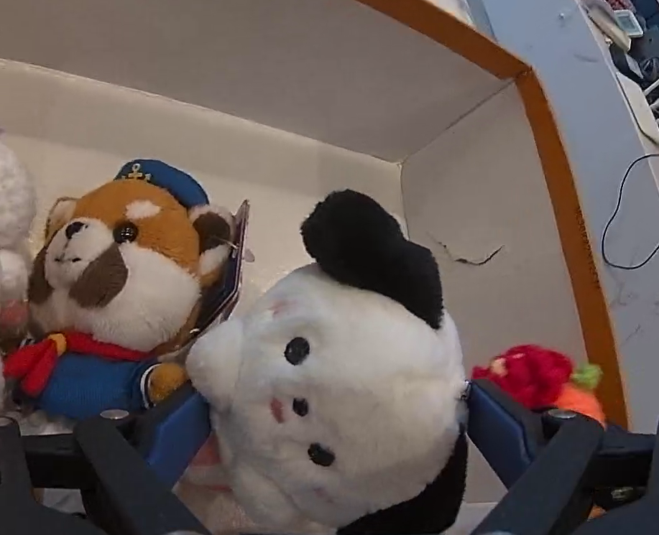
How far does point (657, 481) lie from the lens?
0.066 meters

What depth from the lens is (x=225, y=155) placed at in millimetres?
254

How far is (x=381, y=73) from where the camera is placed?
0.828ft

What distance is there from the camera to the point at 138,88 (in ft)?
0.772

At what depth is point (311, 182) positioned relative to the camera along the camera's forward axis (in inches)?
11.03

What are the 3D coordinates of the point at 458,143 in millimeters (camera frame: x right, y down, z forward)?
(76, -74, 308)

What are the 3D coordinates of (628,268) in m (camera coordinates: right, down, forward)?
(0.663, 0.003, 1.064)

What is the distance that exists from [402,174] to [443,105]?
5.9 cm

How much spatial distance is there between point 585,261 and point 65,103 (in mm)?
248

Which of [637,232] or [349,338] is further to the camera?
[637,232]

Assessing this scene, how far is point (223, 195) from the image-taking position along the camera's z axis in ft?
0.802

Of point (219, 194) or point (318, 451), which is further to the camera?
point (219, 194)

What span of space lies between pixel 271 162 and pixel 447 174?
0.108 meters

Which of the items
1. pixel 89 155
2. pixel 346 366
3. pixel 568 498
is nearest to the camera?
pixel 568 498

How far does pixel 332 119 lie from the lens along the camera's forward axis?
28.1 cm

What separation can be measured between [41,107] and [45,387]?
0.124 m

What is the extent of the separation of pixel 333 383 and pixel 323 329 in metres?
0.013

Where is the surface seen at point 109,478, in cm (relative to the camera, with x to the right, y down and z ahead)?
(-3.5, 3.3, 7.6)

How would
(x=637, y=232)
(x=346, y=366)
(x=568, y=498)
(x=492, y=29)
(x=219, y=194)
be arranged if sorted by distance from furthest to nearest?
1. (x=492, y=29)
2. (x=637, y=232)
3. (x=219, y=194)
4. (x=346, y=366)
5. (x=568, y=498)

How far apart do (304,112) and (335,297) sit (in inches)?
6.79

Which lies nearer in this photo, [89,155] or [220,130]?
[89,155]

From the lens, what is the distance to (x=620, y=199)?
1102 millimetres

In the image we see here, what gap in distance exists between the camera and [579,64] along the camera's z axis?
123.8 centimetres
